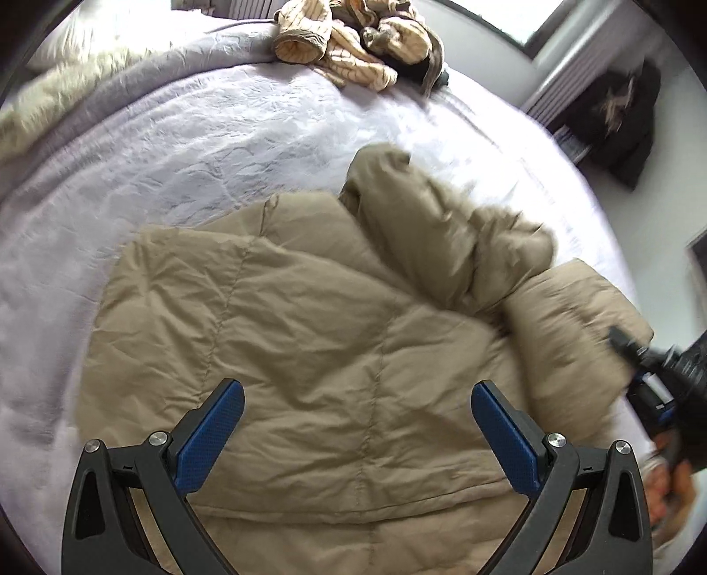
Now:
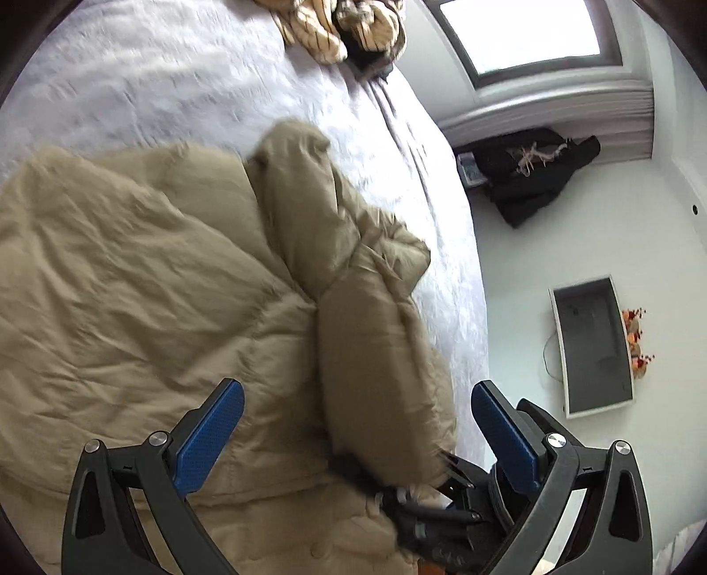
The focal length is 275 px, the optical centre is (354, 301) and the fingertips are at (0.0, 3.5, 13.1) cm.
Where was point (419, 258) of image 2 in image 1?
[541, 244]
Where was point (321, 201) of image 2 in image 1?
[419, 208]
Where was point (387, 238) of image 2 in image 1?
[504, 230]
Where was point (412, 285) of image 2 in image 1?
[546, 272]
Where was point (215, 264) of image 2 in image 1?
[327, 288]
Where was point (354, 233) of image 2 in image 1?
[467, 234]
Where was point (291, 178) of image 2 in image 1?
[383, 195]
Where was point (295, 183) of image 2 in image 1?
[389, 199]
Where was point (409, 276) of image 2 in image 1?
[538, 263]
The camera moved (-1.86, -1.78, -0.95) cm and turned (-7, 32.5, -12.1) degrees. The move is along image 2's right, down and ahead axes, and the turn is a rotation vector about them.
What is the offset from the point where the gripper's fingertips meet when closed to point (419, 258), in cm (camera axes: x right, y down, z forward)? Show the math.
Match in image 1: (541, 244)
Lens distortion: too large to triangulate
Depth ≈ 31.3 cm
Right of the camera = (x − centre x) × depth / focal length = (419 − 354) × 31.3 / 275 = 7.4 cm
Down from the camera = (y − centre y) × depth / focal length = (258 − 301) × 31.3 / 275 = -4.9 cm
Offset = (right, down, depth) − fingertips = (7.4, -4.9, 31.3) − (0.0, 3.5, 13.1) = (7.4, -8.4, 18.2) cm
Between the fingers? no
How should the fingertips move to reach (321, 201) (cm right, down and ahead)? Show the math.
Match in image 1: (419, 208)
Lens distortion: too large to triangulate
Depth ≈ 19.1 cm
Right of the camera ≈ -2.4 cm
Down from the camera ≈ -7.4 cm
Offset = (right, down, depth) − fingertips = (-2.4, -7.4, 19.1) − (0.0, 3.5, 13.1) = (-2.4, -10.9, 6.0) cm
Between the fingers? no
